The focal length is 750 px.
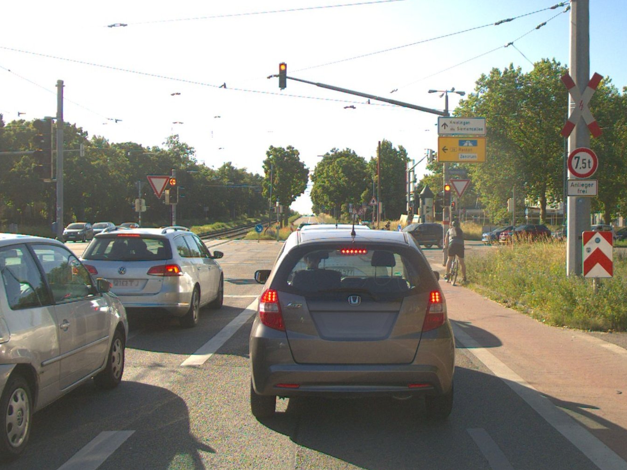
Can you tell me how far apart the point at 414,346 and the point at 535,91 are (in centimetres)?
7391

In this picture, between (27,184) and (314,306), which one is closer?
(314,306)

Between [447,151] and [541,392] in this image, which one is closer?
[541,392]

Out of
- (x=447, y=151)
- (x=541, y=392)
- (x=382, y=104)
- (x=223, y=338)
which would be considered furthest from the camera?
(x=447, y=151)

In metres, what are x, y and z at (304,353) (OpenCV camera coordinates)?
(-0.07, 0.85, 5.72)

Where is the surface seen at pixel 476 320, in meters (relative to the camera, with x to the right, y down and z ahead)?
(2.79, 1.40, 12.74)

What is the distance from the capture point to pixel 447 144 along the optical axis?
1169 inches

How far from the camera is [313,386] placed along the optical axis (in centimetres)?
571

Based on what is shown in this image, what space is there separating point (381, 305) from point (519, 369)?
325 cm

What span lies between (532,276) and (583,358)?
6.97 metres

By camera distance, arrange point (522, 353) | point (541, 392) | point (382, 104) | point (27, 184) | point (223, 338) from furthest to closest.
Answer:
point (27, 184) > point (382, 104) > point (223, 338) > point (522, 353) > point (541, 392)

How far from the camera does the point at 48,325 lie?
5.42 m

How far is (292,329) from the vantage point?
19.0 ft

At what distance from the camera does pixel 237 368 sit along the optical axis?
832cm

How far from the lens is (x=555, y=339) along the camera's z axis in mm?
10725

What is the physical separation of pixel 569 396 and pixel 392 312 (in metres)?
2.40

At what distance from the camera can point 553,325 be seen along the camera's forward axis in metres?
12.3

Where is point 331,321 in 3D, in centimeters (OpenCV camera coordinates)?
(14, 64, 579)

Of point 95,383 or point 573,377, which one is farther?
point 573,377

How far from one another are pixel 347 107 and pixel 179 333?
16.7 meters

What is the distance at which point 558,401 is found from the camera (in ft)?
22.2

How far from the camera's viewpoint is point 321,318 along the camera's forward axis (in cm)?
569

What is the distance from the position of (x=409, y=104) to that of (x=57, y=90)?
17510 mm
